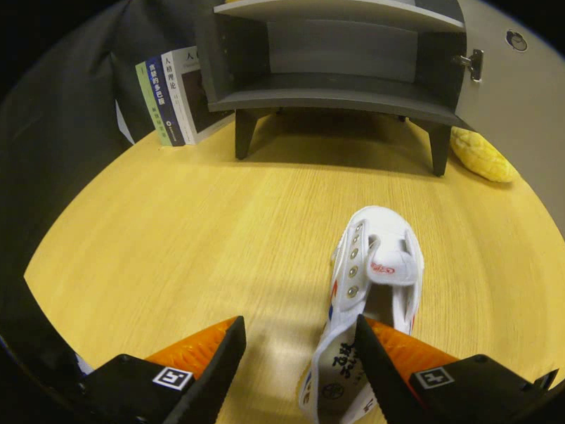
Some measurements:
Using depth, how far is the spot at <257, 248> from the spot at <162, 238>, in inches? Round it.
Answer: 5 in
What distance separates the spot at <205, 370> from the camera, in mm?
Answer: 75 mm
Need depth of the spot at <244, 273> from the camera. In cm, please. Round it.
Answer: 23 cm
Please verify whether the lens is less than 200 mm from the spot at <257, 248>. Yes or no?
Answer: no
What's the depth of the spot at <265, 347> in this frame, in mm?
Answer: 174 mm
